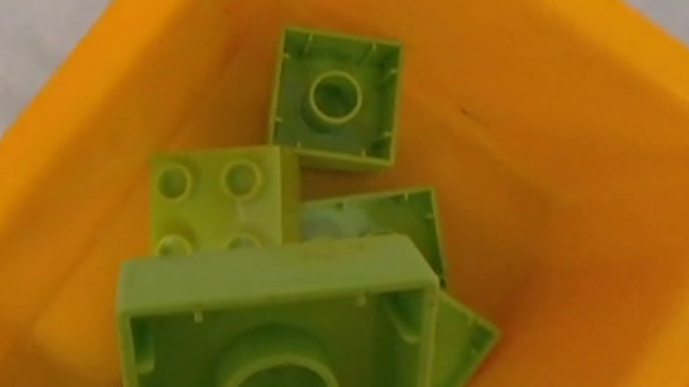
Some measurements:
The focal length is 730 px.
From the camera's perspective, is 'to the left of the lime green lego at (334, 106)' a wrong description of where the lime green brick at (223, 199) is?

no

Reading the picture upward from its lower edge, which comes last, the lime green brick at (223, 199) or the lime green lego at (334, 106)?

the lime green lego

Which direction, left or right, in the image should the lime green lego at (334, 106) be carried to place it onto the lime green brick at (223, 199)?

left

